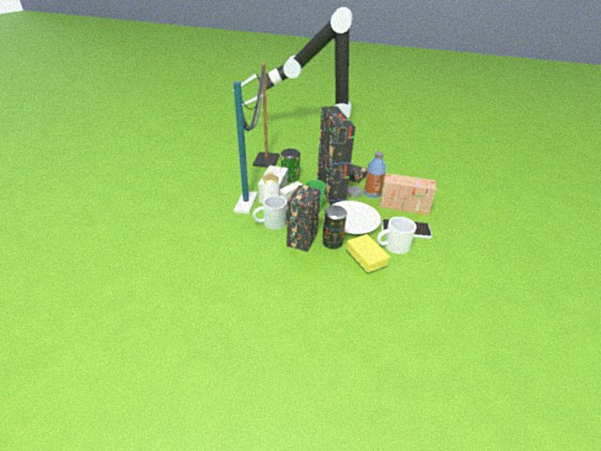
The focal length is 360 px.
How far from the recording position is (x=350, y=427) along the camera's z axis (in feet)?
2.209

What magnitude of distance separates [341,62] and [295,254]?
2.688 ft

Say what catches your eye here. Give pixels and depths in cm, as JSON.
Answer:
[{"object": "sponge", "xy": [367, 254], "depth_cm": 99.9}, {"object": "plate", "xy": [360, 217], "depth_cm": 119.5}, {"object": "box", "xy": [302, 217], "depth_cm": 98.6}, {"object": "bottle", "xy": [375, 176], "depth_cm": 124.2}]

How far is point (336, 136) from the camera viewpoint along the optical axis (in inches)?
43.12

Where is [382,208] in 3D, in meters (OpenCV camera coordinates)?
(0.288, -0.061, 1.249)

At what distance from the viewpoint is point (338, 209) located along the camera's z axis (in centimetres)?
102.5

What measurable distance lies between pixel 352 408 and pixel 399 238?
0.495 metres

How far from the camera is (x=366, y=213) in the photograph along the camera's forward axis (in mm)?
1204

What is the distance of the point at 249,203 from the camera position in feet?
4.004

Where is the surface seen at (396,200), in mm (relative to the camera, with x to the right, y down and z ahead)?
(330, -85, 1220)

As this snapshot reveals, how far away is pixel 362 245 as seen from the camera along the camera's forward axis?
1.026m

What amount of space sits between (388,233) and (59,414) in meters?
0.879

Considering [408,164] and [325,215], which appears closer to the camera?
[325,215]

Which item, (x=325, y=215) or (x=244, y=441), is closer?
(x=244, y=441)

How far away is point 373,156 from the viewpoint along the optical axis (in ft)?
5.114

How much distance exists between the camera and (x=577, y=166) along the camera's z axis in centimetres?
154.1

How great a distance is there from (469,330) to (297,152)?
816 millimetres

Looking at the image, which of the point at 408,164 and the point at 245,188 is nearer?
the point at 245,188
